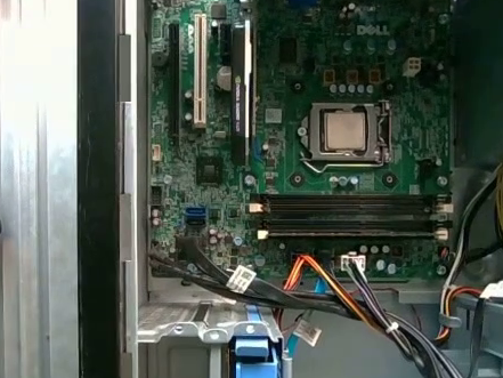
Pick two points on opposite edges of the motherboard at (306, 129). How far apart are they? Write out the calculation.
Real size ≈ 24.3 cm
Edge pixels: (151, 129), (449, 129)
Apparent size = 449 - 151 = 298 px
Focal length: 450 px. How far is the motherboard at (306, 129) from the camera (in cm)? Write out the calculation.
Depth = focal length · real size / apparent size = 450 · 24.3 / 298 = 36.7 cm
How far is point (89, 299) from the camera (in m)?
0.210
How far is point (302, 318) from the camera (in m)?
0.330
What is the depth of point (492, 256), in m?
0.378
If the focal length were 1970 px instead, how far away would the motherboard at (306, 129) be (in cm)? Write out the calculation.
Depth = focal length · real size / apparent size = 1970 · 24.3 / 298 = 160.6 cm
